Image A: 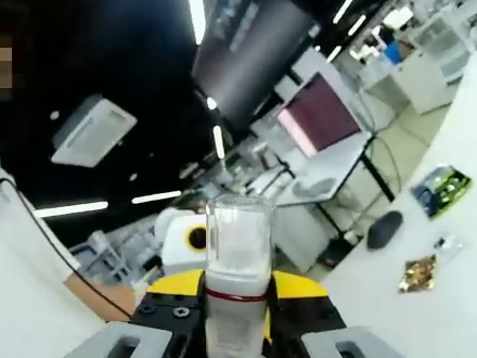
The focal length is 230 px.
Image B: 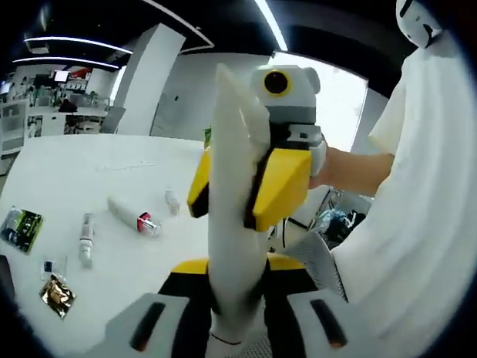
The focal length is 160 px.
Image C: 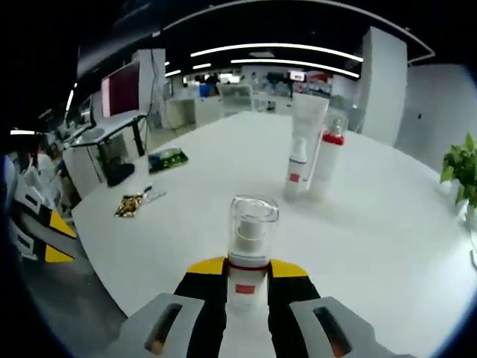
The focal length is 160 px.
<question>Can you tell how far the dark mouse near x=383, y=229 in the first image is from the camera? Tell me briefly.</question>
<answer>Around 39.7 centimeters.</answer>
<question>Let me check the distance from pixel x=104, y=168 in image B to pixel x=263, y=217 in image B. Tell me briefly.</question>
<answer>Approximately 67.0 centimeters.</answer>
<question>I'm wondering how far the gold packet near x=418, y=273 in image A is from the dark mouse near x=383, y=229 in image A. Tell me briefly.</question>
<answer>15.4 centimeters</answer>
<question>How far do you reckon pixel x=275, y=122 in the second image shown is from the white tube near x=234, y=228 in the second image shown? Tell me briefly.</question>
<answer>It's about 12.2 centimeters.</answer>
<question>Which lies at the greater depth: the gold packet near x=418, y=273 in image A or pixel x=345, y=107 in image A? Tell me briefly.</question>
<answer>I'd go with pixel x=345, y=107 in image A.</answer>
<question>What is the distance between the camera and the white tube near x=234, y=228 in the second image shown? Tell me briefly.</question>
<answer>It's 6.9 centimeters away.</answer>
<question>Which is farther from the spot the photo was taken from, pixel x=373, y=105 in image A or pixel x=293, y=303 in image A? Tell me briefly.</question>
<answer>The more distant is pixel x=373, y=105 in image A.</answer>
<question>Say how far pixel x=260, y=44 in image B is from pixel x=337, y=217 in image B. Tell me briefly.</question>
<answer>That's roughly 318.4 centimeters.</answer>
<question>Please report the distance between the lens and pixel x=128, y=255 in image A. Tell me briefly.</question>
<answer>It's 417.6 centimeters away.</answer>
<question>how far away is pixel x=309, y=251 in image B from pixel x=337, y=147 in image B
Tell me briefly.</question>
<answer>Approximately 247.2 centimeters.</answer>
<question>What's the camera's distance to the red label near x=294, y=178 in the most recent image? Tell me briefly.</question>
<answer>Approximately 25.4 centimeters.</answer>
